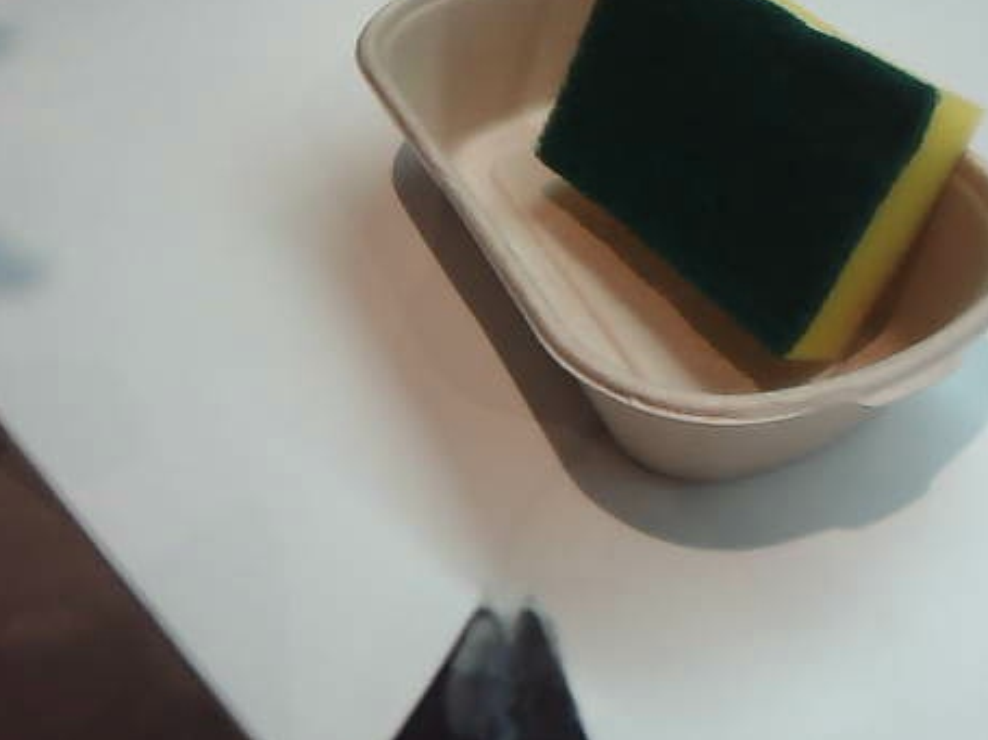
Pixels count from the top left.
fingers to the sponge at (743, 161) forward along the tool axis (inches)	6.0
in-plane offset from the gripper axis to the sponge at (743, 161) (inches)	right 1.7, down 1.0
